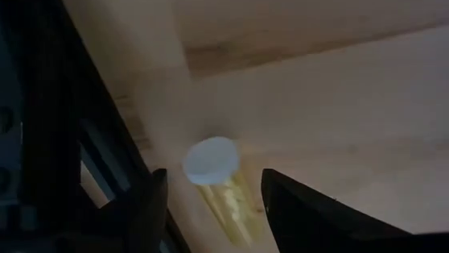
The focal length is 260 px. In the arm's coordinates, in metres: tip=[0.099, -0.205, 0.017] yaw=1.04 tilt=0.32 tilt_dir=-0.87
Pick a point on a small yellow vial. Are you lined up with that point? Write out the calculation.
Small yellow vial: at (212, 159)
Spot straight below the gripper: (219, 140)
Error right in the image ≈ -0.003 m
Error up in the image ≈ -0.006 m
Image right, in the arm's axes = (cos(yaw), sin(yaw)) = (cos(1.04), sin(1.04)) = (0.506, 0.862)
Image up, in the arm's axes = (-sin(yaw), cos(yaw)) = (-0.862, 0.506)
Move = error right × image right + error up × image up = -0.003 × (0.506, 0.862) + (-0.006) × (-0.862, 0.506) = (0.004, -0.006) m
Target = tip + move = (0.099, -0.205) + (0.004, -0.006) = (0.103, -0.211) m
Distance to move = √(0.004² + (-0.006)²) = 0.007 m
Lined up (within 0.02 m)? 0.007 < 0.02, so yes
